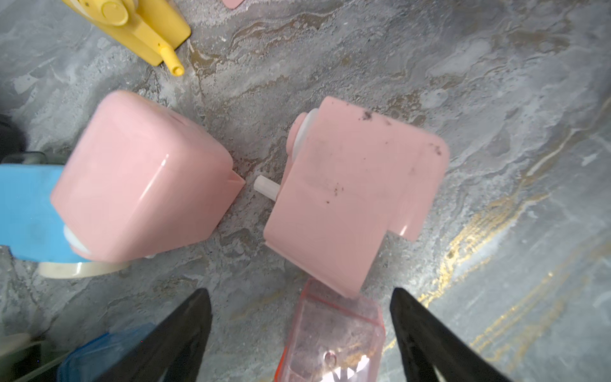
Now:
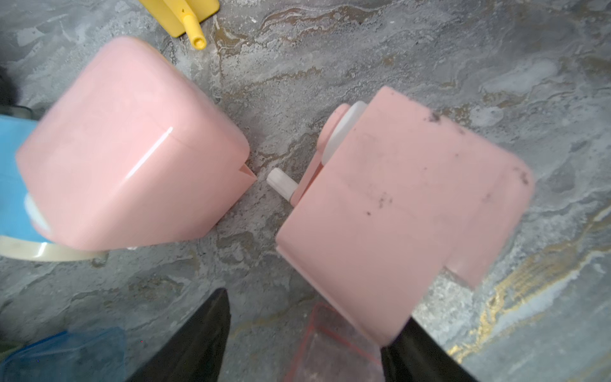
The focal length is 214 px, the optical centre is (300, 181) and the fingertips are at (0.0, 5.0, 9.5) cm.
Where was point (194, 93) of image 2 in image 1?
[178, 127]
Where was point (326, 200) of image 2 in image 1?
[294, 197]
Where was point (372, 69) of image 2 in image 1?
[333, 70]
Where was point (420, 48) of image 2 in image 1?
[372, 44]
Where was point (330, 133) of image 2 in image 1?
[294, 140]
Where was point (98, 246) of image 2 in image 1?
[126, 258]
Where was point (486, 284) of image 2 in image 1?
[443, 241]
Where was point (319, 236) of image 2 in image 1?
[291, 225]
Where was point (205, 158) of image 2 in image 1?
[196, 177]
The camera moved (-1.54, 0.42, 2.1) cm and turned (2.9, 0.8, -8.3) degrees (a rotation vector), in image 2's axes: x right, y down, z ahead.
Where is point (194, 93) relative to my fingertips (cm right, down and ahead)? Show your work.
Same point in image 1: (178, 127)
Lens distortion: small
With the camera's turn undone = (178, 127) rotated by (-2.9, -0.8, 8.3) degrees = (184, 121)
Disparity in y = 121 − 93 = 28 px
Pixels from centre = 121 − 181 = -60 px
Depth = (focal length × move down − pixels from centre × move ahead) ÷ disparity = (214 × 0.42 − (-60) × 2.1) ÷ 28 = (89.88 − (-126)) ÷ 28 = 215.88 ÷ 28 = 7.7 cm
Right of the camera ≈ -3.8 cm
Down from the camera ≈ -2.9 cm
From the fingertips = (right, down, depth) − fingertips = (-3.8, -2.9, 7.7) − (0.0, 5.0, 9.5) = (-3.8, -7.9, -1.8) cm
Would the fingertips close on that exact spot? no
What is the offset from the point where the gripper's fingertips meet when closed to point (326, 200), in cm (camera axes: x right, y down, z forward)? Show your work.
Same point in image 1: (294, 197)
Lens distortion: small
With the camera's turn undone = (294, 197) rotated by (-2.9, -0.8, 8.3) degrees = (288, 207)
Disparity in x = 288 − 326 = -38 px
Pixels from centre = 288 − 300 = -12 px
Depth = (focal length × move right − pixels from centre × move ahead) ÷ disparity = (214 × (-1.54) − (-12) × 2.1) ÷ (-38) = (-329.56 − (-25.2)) ÷ (-38) = -304.36 ÷ (-38) = 8.0 cm
Right of the camera = (x − centre x) × depth ÷ focal length = (326 − 300) × 8.0 ÷ 214 = 1.0 cm
Down from the camera = (y − centre y) × depth ÷ focal length = (200 − 181) × 8.0 ÷ 214 = 0.7 cm
From the fingertips = (right, down, depth) − fingertips = (1.0, 0.7, 8.0) − (0.0, 5.0, 9.5) = (1.0, -4.3, -1.5) cm
Would the fingertips close on that exact spot? no
